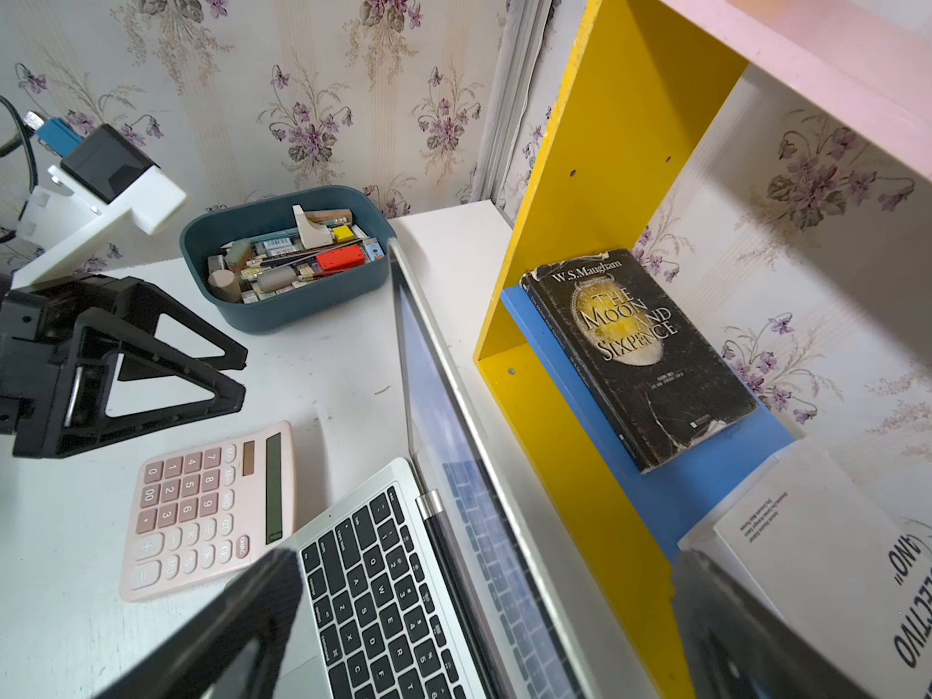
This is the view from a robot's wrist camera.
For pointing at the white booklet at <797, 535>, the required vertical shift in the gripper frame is down.
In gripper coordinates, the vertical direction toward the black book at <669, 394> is down.
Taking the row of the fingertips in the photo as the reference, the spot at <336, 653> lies below it.
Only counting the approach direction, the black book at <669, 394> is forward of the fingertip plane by 24.9 centimeters.
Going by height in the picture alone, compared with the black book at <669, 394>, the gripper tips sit lower.
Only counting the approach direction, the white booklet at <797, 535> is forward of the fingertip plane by 14.0 centimeters.
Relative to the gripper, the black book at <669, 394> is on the right.
